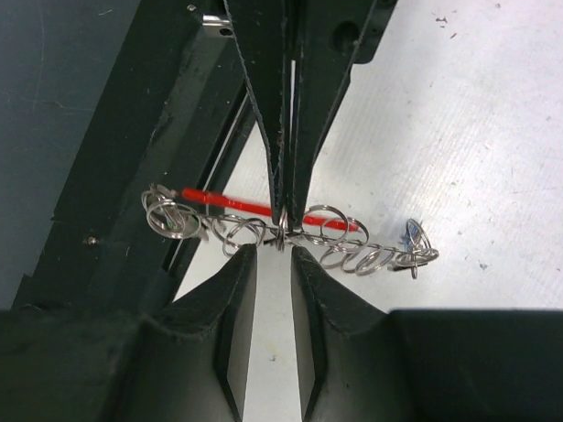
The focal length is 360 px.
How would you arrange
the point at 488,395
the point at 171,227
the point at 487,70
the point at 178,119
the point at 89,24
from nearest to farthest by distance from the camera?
the point at 488,395 → the point at 171,227 → the point at 487,70 → the point at 178,119 → the point at 89,24

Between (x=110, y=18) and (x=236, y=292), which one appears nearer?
(x=236, y=292)

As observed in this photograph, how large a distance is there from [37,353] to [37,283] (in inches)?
16.28

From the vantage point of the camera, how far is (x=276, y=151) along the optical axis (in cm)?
13.5

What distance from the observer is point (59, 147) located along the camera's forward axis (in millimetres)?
366

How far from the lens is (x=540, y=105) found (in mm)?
275

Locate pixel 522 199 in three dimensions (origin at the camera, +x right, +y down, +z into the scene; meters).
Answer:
(0.186, -0.009, 0.277)

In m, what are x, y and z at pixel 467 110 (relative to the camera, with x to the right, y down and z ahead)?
(0.149, -0.081, 0.286)

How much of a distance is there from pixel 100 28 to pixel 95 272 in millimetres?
244

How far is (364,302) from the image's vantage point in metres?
0.09

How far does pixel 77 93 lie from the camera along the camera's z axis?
36.2 centimetres

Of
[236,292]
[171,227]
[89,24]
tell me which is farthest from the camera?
[89,24]

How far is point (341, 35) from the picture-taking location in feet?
0.36

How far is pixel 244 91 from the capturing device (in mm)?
330

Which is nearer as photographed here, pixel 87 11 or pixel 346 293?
pixel 346 293

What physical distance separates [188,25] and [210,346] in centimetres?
35.6

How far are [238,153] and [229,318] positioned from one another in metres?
0.26

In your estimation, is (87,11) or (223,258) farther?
(87,11)

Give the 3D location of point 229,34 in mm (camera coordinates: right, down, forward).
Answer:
(-25, -84, 171)

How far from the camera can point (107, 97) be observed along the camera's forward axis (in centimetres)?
35.5

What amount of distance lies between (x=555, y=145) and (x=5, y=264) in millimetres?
525

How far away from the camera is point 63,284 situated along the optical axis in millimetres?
361
